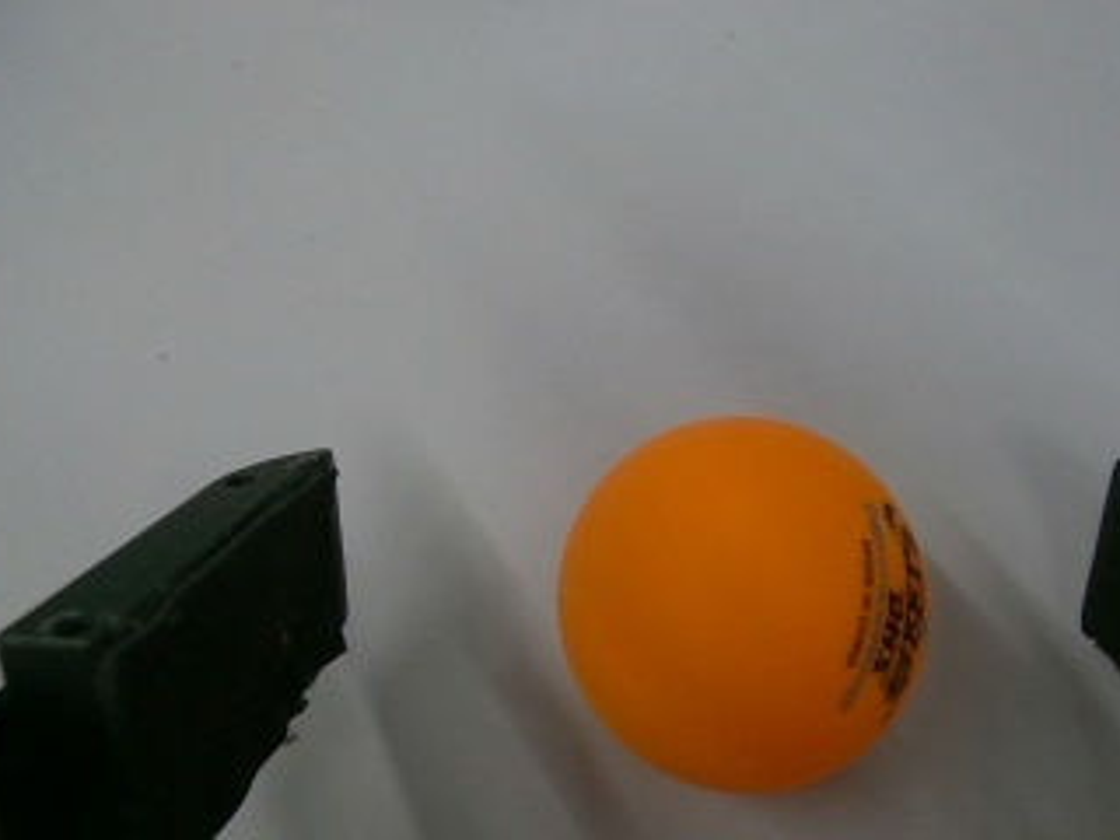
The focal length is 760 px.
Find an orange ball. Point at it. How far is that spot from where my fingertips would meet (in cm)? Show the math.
Where the fingertips would meet: pixel (696, 464), depth: about 11.2 cm
Orange ball: pixel (743, 572), depth: about 7.0 cm
Forward = object depth - fingertip depth = 7.0 - 11.2 = -4.2 cm
Right of the fingertips: about 0.1 cm
Down from the fingertips: about 0.7 cm
Total distance = sqrt(forward^2 + right^2 + down^2) = sqrt((-4.2)^2 + 0.1^2 + 0.7^2) = 4.3 cm
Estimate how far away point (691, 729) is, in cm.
7.1
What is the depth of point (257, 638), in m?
0.061
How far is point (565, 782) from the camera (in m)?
0.095
